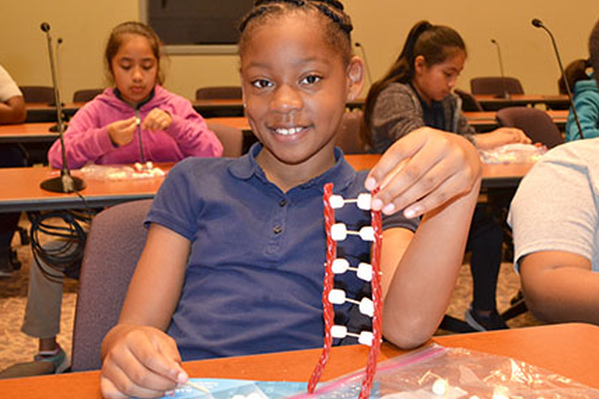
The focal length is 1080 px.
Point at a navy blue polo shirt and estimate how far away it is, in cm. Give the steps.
Location: (258, 256)
Edges: (247, 352), (258, 144)
Apparent span = √((258 - 247)² + (352 - 144)²) = 208 px
True span ≈ 31.6 cm
Depth = focal length · true span / apparent span = 1080 · 31.6 / 208 = 164.1 cm
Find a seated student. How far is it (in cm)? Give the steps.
Location: (116, 147)
Edges: (35, 357), (158, 38)
Apparent span = √((158 - 35)² + (357 - 38)²) = 342 px
True span ≈ 92.1 cm
Depth = focal length · true span / apparent span = 1080 · 92.1 / 342 = 290.8 cm
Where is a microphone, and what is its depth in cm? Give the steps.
Location: (65, 175)
Edges: (46, 23), (65, 192)
Apparent span = √((65 - 46)² + (192 - 23)²) = 170 px
True span ≈ 39.0 cm
Depth = focal length · true span / apparent span = 1080 · 39.0 / 170 = 247.8 cm
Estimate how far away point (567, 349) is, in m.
1.458
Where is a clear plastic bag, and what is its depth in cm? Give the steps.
Location: (122, 171)
Edges: (81, 171), (165, 172)
Apparent span = √((165 - 81)² + (172 - 171)²) = 84 px
True span ≈ 20.7 cm
Depth = focal length · true span / apparent span = 1080 · 20.7 / 84 = 266.1 cm
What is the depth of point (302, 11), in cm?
165.0
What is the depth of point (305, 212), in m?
1.677
